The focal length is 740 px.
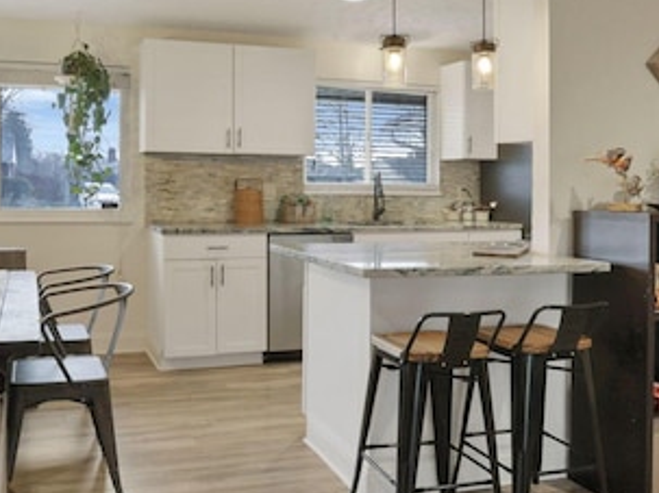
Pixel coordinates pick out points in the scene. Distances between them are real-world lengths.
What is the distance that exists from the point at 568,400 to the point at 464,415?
0.67 meters

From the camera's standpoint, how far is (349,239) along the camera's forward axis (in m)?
4.97

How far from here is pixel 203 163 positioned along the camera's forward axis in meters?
5.20

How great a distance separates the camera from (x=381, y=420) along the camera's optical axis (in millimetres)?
2890

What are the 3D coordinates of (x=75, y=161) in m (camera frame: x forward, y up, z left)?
(4.71, 0.56, 1.68)

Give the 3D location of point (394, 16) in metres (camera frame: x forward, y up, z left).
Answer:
(4.68, 1.45, -0.40)

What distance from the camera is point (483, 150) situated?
573 cm

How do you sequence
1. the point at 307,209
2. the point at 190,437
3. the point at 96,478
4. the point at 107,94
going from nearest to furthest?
the point at 96,478, the point at 190,437, the point at 107,94, the point at 307,209

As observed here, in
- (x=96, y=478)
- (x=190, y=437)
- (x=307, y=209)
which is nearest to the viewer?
(x=96, y=478)

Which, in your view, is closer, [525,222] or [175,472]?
[175,472]

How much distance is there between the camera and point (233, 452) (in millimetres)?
3312

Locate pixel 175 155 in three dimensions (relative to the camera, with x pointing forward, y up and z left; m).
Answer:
(5.11, 0.64, 1.09)

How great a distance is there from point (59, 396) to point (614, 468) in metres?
2.10

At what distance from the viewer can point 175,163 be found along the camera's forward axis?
5.12 m

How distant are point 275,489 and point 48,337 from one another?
3.46 feet

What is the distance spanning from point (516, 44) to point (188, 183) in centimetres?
261

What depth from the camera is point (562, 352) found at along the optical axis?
264cm

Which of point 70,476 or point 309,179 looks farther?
point 309,179

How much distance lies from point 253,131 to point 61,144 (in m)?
1.32

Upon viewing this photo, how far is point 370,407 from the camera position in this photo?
2750 mm

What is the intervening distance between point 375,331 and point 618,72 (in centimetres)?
152

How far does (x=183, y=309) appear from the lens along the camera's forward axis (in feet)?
15.2

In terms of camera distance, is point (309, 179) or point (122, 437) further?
point (309, 179)
